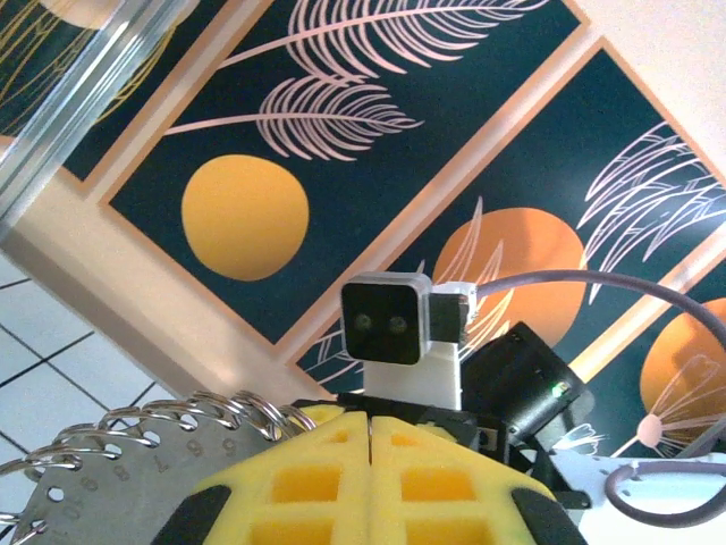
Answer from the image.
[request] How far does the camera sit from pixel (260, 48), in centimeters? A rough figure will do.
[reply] 58 centimeters.
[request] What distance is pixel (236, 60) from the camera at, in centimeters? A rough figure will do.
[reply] 59 centimeters.
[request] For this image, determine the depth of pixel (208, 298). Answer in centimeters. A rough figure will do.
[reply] 65 centimeters.
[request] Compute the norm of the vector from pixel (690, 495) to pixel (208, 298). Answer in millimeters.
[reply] 582 millimeters.
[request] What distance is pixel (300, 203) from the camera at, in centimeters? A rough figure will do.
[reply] 63 centimeters.
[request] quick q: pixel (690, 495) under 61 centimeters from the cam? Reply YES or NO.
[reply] YES.
